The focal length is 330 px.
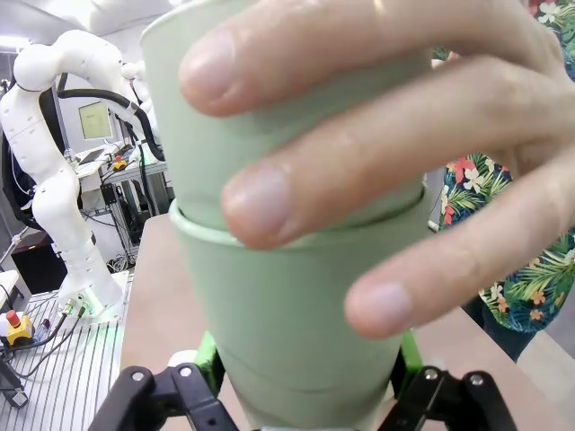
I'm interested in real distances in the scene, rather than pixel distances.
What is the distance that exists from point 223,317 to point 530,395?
489 mm

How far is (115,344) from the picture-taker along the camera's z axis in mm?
697

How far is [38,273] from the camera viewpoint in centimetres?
176.7

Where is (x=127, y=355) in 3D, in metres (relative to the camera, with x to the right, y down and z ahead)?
(-0.287, 0.234, 0.497)

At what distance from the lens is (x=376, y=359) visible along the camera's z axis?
0.318 ft

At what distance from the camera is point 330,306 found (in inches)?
3.45

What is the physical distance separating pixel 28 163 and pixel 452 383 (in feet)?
2.820

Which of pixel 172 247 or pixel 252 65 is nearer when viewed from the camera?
pixel 252 65

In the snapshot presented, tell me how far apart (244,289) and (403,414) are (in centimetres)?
6.0

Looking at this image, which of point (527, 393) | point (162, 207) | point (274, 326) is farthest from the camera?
point (162, 207)

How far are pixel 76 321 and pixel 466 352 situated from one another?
0.903 meters

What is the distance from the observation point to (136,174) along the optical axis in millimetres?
2070

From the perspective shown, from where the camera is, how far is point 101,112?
8.344ft

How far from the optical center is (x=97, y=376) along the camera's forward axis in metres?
0.604

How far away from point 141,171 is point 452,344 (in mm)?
2102

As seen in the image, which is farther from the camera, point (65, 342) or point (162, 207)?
point (162, 207)

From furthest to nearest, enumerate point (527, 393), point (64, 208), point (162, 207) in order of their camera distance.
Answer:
point (162, 207), point (64, 208), point (527, 393)

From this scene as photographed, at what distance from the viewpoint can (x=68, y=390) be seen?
560 mm

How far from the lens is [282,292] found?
3.38 inches

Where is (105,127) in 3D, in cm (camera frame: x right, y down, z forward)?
(-170.3, -90.5, 260.7)

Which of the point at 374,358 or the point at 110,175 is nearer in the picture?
the point at 374,358

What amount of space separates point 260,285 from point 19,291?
122.02 inches

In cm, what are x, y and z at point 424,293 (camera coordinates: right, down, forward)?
(2.7, 1.4, 5.8)
